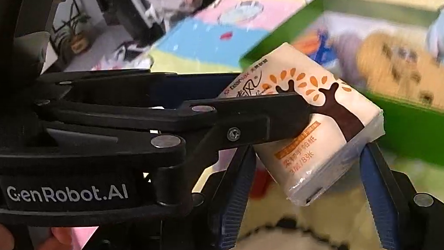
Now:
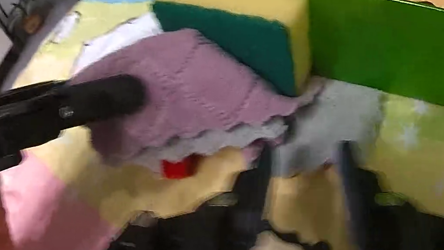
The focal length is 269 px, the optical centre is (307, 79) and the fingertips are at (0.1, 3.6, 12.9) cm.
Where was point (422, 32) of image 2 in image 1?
[418, 120]
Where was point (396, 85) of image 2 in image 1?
[405, 150]
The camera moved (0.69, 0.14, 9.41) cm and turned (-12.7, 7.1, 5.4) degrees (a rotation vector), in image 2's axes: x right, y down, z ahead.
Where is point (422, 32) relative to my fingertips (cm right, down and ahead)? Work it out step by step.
In image 1: (418, 120)
Lens distortion: noticeable, but triangulation still works here
With the camera's turn undone = (418, 120) rotated by (12.7, -7.1, -5.4) degrees = (381, 51)
Shift in x = 381 - 422 = -41 px
Pixels from centre = 381 - 307 = 74 px
Depth = (focal length × move right - pixels from centre × move ahead) / shift = (269 × 0.69 - 74 × 9.41) / (-41) = (185.61 - 696.34) / (-41) = -510.73 / (-41) = 12.5 cm
Right of the camera ≈ 5.8 cm
Down from the camera ≈ -2.3 cm
Offset = (right, down, depth) - fingertips = (5.8, -2.3, 12.5) - (0.1, 3.6, 12.9) = (5.7, -5.9, -0.4) cm
Between the fingers? no
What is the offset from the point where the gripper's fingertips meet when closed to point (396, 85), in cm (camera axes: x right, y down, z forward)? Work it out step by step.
In image 1: (405, 150)
Lens distortion: too large to triangulate
Depth ≈ 16.4 cm
Right of the camera ≈ 5.7 cm
Down from the camera ≈ 0.4 cm
Offset = (right, down, depth) - fingertips = (5.7, 0.4, 16.4) - (0.1, 3.6, 12.9) = (5.6, -3.2, 3.5) cm
Between the fingers? no
